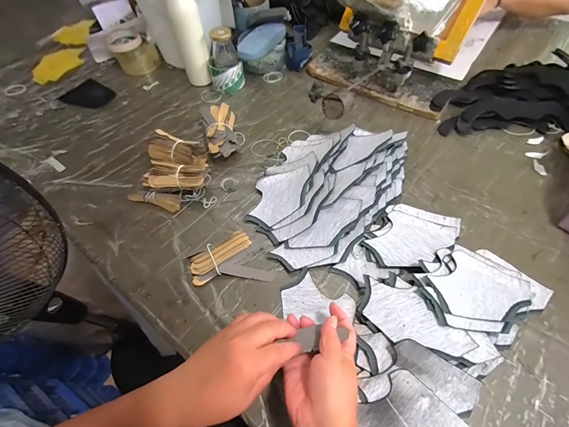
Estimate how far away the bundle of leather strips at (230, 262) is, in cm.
46.0
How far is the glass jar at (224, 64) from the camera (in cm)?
69.7
